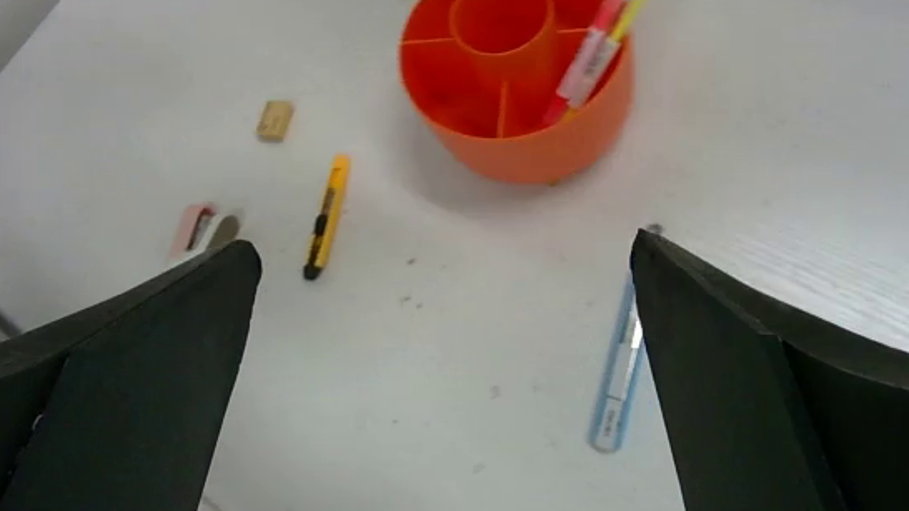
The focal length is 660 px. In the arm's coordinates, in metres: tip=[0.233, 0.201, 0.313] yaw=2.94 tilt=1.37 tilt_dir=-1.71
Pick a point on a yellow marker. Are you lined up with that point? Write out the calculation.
Yellow marker: at (327, 218)
Spot straight below the gripper: (592, 414)
Offset right in the picture: about -0.183 m
Offset up in the picture: about 0.144 m
Picture right, in the arm's axes = (cos(yaw), sin(yaw)) = (cos(2.94), sin(2.94)) = (-0.980, 0.200)
Picture up, in the arm's axes = (-sin(yaw), cos(yaw)) = (-0.200, -0.980)
Move = offset right * picture right + offset up * picture up = -0.183 * (-0.980, 0.200) + 0.144 * (-0.200, -0.980) = (0.151, -0.178) m
New position = tip + move = (0.233, 0.201) + (0.151, -0.178) = (0.384, 0.023) m
Length of the move = sqrt(0.151^2 + (-0.178)^2) = 0.233 m
Lined up (within 0.02 m)? 0.233 >= 0.02, so no
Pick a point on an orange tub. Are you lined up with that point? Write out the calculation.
Orange tub: at (520, 52)
Spot straight below the gripper: (592, 414)
Offset right in the picture: about -0.011 m
Offset up in the picture: about 0.183 m
Picture right, in the arm's axes = (cos(yaw), sin(yaw)) = (cos(2.94), sin(2.94)) = (-0.980, 0.200)
Picture up, in the arm's axes = (-sin(yaw), cos(yaw)) = (-0.200, -0.980)
Move = offset right * picture right + offset up * picture up = -0.011 * (-0.980, 0.200) + 0.183 * (-0.200, -0.980) = (-0.026, -0.182) m
New position = tip + move = (0.233, 0.201) + (-0.026, -0.182) = (0.207, 0.019) m
Length of the move = sqrt((-0.026)^2 + (-0.182)^2) = 0.184 m
Lined up (within 0.02 m)? 0.184 >= 0.02, so no
